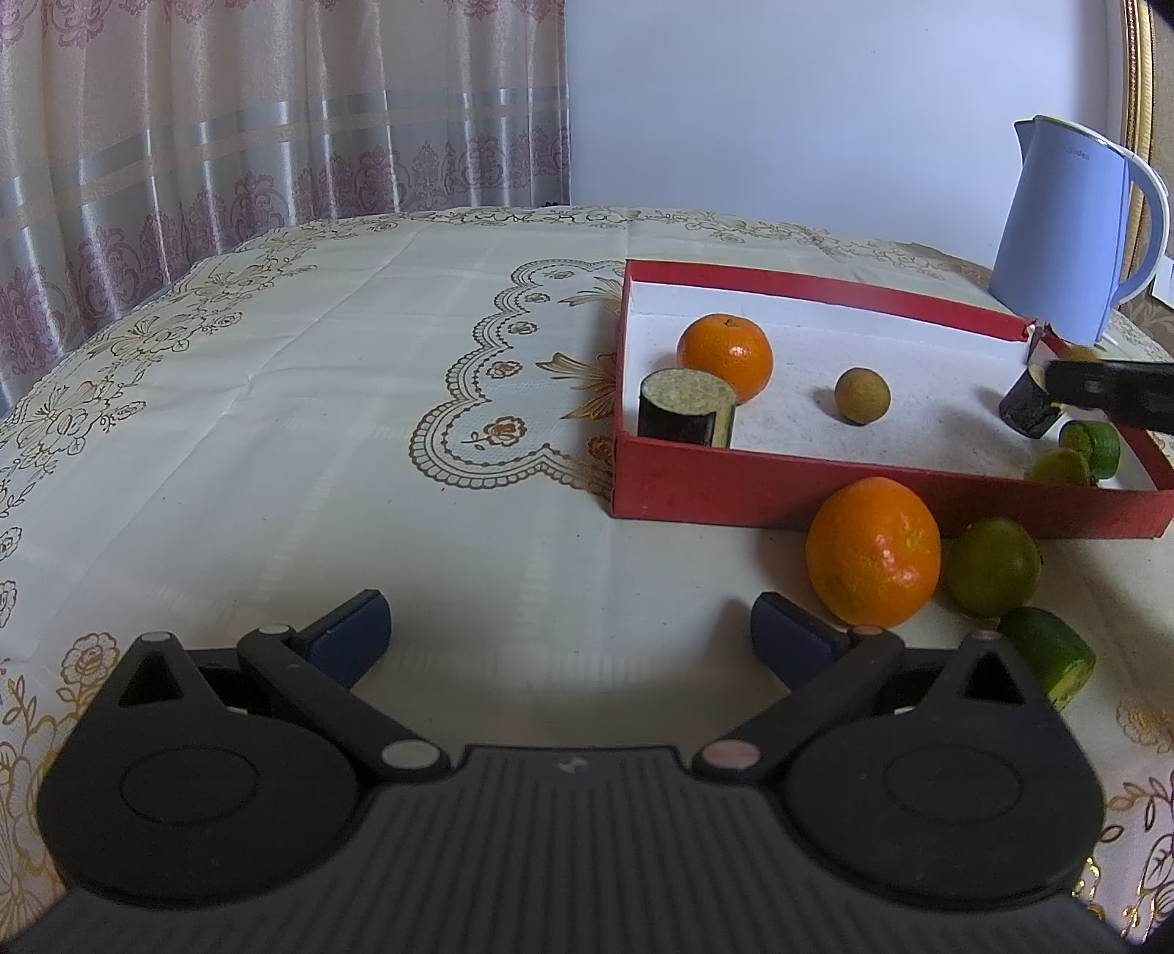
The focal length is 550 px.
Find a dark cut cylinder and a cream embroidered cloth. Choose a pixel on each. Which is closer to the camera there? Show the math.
Dark cut cylinder: at (687, 405), depth ≈ 17.7 cm
Cream embroidered cloth: at (352, 405), depth ≈ 24.4 cm
Comparison: 17.7 < 24.4
Answer: dark cut cylinder
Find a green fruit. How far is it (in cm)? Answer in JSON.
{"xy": [992, 564], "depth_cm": 13.5}
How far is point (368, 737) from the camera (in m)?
0.063
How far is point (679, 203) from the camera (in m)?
1.120
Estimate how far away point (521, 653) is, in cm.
14.3
